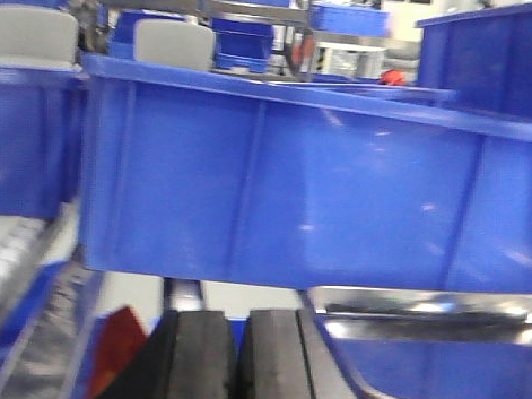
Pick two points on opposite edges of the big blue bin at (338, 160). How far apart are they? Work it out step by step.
Actual size: about 16.6 cm
Opposite edges: (320, 282), (348, 94)
Apparent size = sqrt((348 - 320)^2 + (282 - 94)^2) = 190 px
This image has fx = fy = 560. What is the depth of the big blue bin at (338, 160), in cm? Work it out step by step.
Depth = focal length * actual size / apparent size = 560 * 16.6 / 190 = 48.9 cm
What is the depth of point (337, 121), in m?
0.46
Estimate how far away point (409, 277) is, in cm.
50.3
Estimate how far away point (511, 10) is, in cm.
74.5
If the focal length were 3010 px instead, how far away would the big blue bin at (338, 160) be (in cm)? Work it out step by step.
Depth = focal length * actual size / apparent size = 3010 * 16.6 / 190 = 263.0 cm
